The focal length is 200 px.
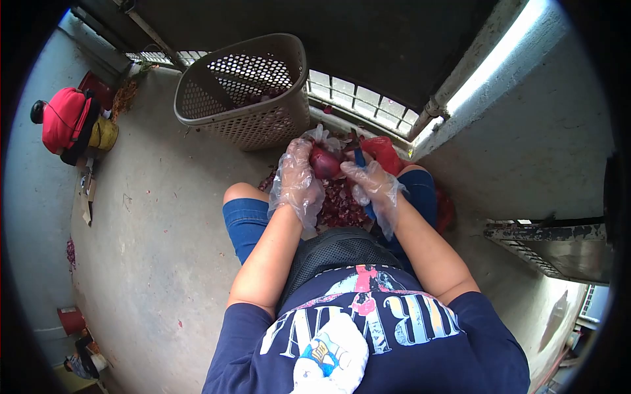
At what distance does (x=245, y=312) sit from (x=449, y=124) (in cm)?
67.8

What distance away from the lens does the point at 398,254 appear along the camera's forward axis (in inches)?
14.20

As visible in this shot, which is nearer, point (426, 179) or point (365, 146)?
point (426, 179)

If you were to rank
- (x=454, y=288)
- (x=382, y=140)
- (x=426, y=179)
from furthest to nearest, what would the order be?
(x=382, y=140) > (x=426, y=179) > (x=454, y=288)

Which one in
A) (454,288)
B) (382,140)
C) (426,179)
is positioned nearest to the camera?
(454,288)

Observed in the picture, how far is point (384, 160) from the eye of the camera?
63.6 centimetres

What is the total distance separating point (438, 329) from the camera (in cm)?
15.0

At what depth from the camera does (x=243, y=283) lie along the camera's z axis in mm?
287

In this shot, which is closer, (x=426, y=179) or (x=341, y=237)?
(x=341, y=237)

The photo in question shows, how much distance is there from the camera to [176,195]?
2.932 ft

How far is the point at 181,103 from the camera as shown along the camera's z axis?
0.512 metres

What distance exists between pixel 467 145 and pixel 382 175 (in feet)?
1.092

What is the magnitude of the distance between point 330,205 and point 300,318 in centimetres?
57.8

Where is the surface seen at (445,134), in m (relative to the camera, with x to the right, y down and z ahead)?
(0.396, -0.197, 0.487)

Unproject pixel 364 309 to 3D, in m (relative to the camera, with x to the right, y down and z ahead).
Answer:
(0.062, 0.131, 0.211)

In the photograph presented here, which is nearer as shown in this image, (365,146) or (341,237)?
(341,237)

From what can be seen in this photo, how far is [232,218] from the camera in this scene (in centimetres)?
41.7

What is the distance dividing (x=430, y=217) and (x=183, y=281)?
114.5cm

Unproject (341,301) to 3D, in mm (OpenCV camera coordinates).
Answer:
(36, 128, 230)

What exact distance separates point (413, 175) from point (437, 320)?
373mm

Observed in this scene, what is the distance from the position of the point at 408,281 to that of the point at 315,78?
994 millimetres

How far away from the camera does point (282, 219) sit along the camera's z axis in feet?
0.999

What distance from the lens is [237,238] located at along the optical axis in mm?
415
